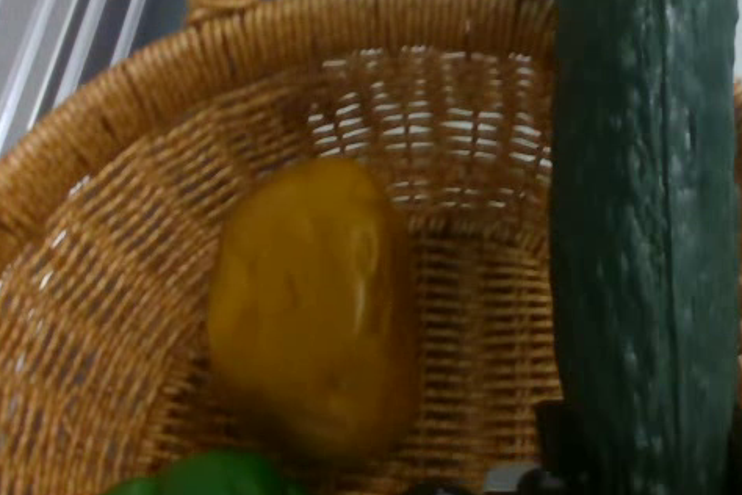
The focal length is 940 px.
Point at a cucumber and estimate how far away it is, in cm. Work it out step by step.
Pixel: (645, 141)
Edge pixels: (551, 252), (738, 252)
Apparent span = 738 − 551 = 187 px
Physical span ≈ 3.0 cm
Distance = focal length × physical span ÷ apparent span = 940 × 3.0 ÷ 187 = 15.1 cm
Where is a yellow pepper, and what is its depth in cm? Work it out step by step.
Pixel: (312, 323)
Edge pixels: (307, 162), (316, 453)
Apparent span = √((316 − 307)² + (453 − 162)²) = 291 px
Physical span ≈ 8.3 cm
Distance = focal length × physical span ÷ apparent span = 940 × 8.3 ÷ 291 = 26.8 cm
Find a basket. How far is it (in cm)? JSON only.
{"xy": [415, 79], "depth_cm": 28.3}
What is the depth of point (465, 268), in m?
0.30
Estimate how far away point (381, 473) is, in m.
0.28
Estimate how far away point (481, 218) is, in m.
0.31
